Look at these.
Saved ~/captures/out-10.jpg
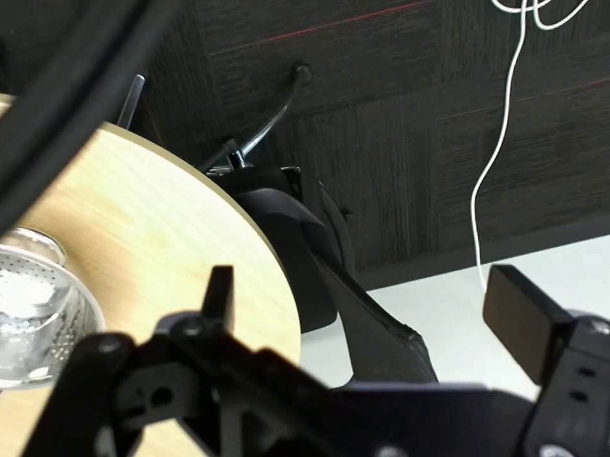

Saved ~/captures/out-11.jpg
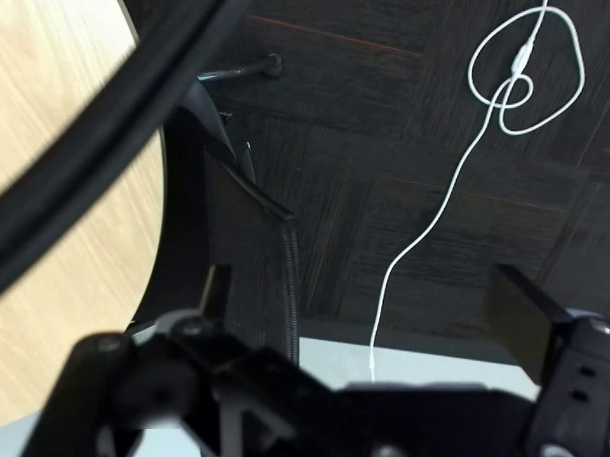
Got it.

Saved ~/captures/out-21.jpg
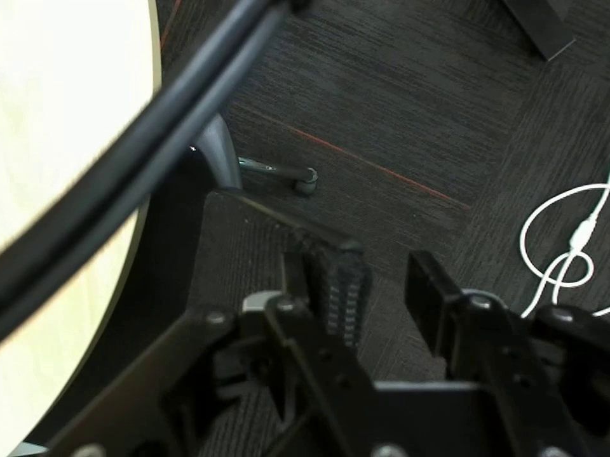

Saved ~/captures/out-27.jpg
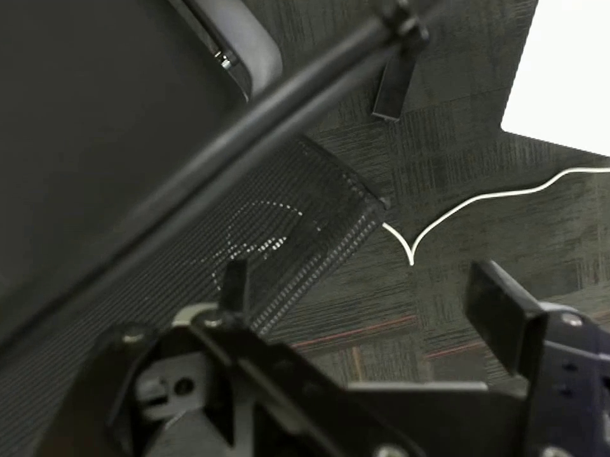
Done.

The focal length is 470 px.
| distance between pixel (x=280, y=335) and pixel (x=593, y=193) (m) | 0.94 |
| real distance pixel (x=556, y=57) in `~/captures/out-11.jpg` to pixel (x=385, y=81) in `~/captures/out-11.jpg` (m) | 0.45 |
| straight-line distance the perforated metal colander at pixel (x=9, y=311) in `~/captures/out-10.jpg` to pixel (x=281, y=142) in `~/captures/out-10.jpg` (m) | 0.91 |
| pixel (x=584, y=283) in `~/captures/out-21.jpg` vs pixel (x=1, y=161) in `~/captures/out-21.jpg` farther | pixel (x=584, y=283) in `~/captures/out-21.jpg` |
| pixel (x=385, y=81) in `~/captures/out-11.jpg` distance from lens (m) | 1.24 |
